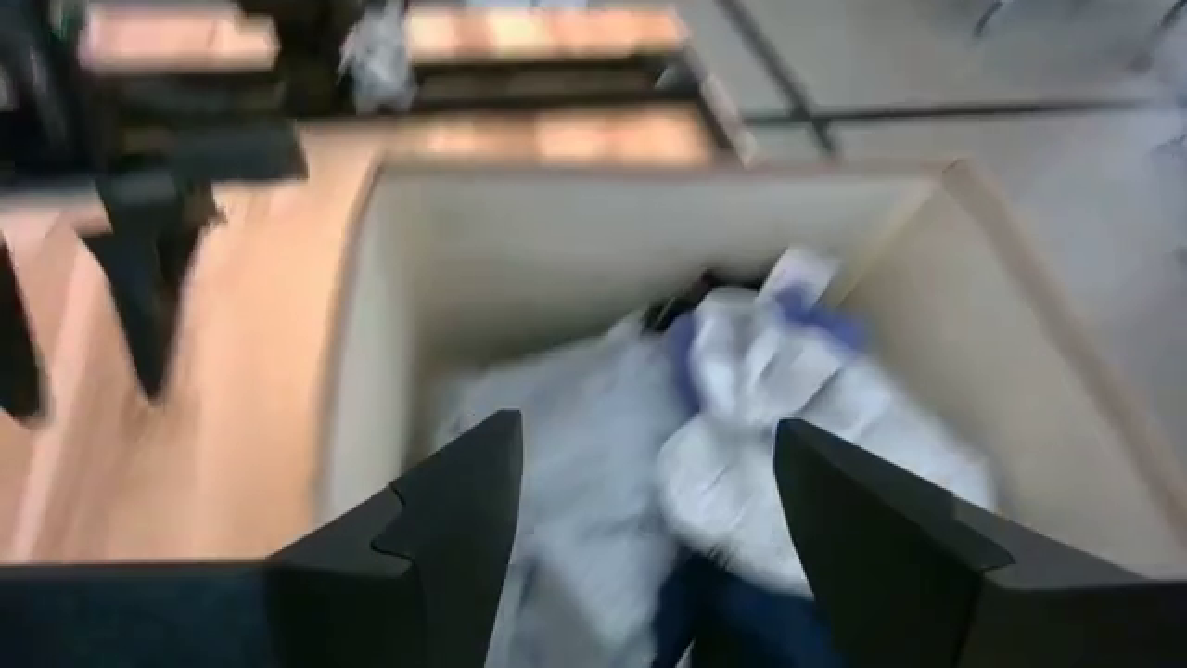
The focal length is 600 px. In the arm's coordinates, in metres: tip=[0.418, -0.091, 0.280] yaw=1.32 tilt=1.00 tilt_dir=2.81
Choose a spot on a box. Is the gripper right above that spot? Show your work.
Box: at (509, 258)
Where the gripper would land: (576, 616)
Gap right in the image: about -0.040 m
Gap up in the image: about 0.172 m
Image right, in the arm's axes = (cos(yaw), sin(yaw)) = (cos(1.32), sin(1.32)) = (0.248, 0.969)
Image up, in the arm's axes = (-sin(yaw), cos(yaw)) = (-0.969, 0.248)
Move = gap right * image right + gap up * image up = -0.040 * (0.248, 0.969) + 0.172 * (-0.969, 0.248) = (-0.177, 0.004) m
New position = tip + move = (0.418, -0.091) + (-0.177, 0.004) = (0.241, -0.087) m
Distance to move = sqrt((-0.177)^2 + 0.004^2) = 0.177 m
Lined up (within 0.02 m)? 0.177 >= 0.02, so no
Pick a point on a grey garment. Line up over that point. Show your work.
Grey garment: at (590, 392)
Where the gripper would land: (576, 616)
Gap right in the image: about 0.005 m
Gap up in the image: about 0.100 m
Image right, in the arm's axes = (cos(yaw), sin(yaw)) = (cos(1.32), sin(1.32)) = (0.248, 0.969)
Image up, in the arm's axes = (-sin(yaw), cos(yaw)) = (-0.969, 0.248)
Move = gap right * image right + gap up * image up = 0.005 * (0.248, 0.969) + 0.100 * (-0.969, 0.248) = (-0.096, 0.030) m
New position = tip + move = (0.418, -0.091) + (-0.096, 0.030) = (0.322, -0.061) m
Distance to move = sqrt((-0.096)^2 + 0.030^2) = 0.101 m
Lined up to begin with (within 0.02 m)? 0.101 >= 0.02, so no
